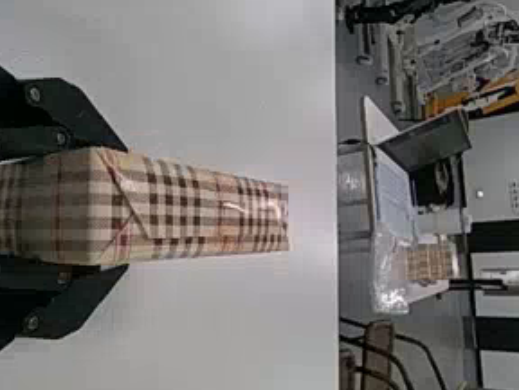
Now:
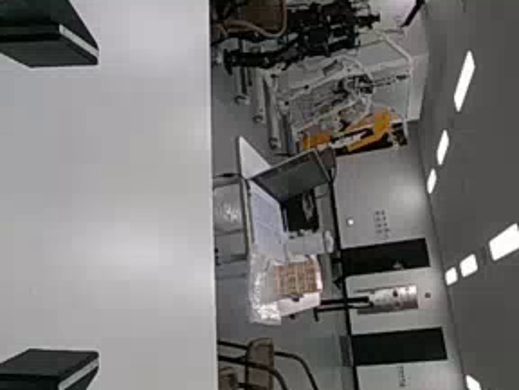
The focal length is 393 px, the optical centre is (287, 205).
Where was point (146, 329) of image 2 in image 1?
[252, 346]
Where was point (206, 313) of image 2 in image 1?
[328, 316]
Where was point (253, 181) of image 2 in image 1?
[379, 148]
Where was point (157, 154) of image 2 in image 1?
[270, 113]
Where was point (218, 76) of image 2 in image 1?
[341, 37]
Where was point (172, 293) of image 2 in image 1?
[286, 295]
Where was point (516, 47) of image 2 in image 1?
out of view
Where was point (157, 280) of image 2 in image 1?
[268, 280]
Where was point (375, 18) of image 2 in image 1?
out of view
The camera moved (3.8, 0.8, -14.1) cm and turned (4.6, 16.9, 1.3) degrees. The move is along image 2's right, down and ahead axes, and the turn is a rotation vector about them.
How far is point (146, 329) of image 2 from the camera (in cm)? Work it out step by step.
Same point in image 1: (252, 346)
Lens distortion: small
With the camera's turn undone = (252, 346) rotated by (-4.6, -16.9, -1.3) degrees = (129, 397)
Parallax in y = 397 - 329 = 68 px
Pixels from centre = 397 - 205 = 192 px
Depth = (focal length * move down - pixels from centre * move ahead) / parallax = (393 * 0.8 - 192 * (-14.1)) / 68 = (314.4 - (-2707.2)) / 68 = 3021.6 / 68 = 44.4 cm
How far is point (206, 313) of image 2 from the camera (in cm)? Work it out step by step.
Same point in image 1: (328, 316)
Lens distortion: small
With the camera's turn undone = (328, 316) rotated by (-4.6, -16.9, -1.3) degrees = (213, 353)
Parallax in y = 353 - 313 = 40 px
Pixels from centre = 353 - 205 = 148 px
Depth = (focal length * move down - pixels from centre * move ahead) / parallax = (393 * 0.8 - 148 * (-14.1)) / 40 = (314.4 - (-2086.8)) / 40 = 2401.2 / 40 = 60.0 cm
